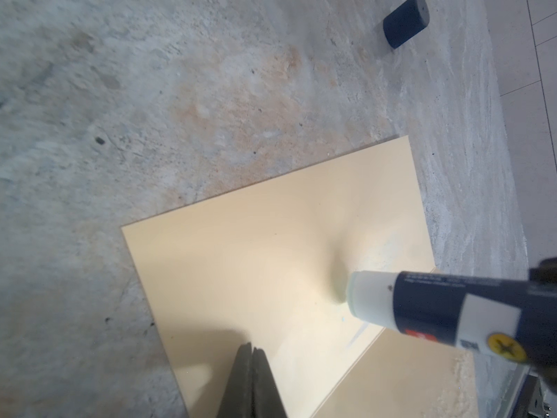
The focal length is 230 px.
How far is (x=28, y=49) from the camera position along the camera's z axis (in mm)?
63

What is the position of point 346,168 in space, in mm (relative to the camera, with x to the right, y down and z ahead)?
(42, -24, 159)

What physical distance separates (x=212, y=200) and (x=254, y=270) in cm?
3.5

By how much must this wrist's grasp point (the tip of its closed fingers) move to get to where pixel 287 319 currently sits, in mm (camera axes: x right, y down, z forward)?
(17, -6, 21)

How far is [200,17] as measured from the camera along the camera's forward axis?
0.104 metres

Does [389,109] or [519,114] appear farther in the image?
[519,114]

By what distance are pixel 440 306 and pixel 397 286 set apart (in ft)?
0.052

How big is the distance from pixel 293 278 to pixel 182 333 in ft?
0.188

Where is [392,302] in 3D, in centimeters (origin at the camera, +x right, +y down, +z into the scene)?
(4.7, 3.7, 10.3)

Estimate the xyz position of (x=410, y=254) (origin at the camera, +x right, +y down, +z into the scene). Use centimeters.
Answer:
(10.3, 3.5, 20.0)

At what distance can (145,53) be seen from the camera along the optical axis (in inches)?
3.38

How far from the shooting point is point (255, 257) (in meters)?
0.105

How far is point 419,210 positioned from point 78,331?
0.243 meters

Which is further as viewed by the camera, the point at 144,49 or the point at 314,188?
the point at 314,188

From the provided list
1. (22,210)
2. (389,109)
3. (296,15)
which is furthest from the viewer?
(389,109)

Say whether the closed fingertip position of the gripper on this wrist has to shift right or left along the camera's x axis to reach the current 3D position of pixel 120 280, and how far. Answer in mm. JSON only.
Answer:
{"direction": "left", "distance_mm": 38}

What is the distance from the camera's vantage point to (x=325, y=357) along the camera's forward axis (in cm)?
12.5

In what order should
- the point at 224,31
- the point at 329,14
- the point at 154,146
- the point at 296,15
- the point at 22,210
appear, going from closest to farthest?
1. the point at 22,210
2. the point at 154,146
3. the point at 224,31
4. the point at 296,15
5. the point at 329,14

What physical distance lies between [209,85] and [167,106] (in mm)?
23

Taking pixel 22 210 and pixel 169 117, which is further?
pixel 169 117

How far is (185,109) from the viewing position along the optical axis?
0.304 feet

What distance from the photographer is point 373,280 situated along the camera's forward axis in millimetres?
115

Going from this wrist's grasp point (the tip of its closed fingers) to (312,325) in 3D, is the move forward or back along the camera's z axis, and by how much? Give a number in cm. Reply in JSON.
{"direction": "forward", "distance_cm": 3.1}

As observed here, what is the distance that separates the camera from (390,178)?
195 millimetres

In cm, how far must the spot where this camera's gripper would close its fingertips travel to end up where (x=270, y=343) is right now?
1.6

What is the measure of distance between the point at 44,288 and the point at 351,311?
0.410 ft

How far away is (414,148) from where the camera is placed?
0.762ft
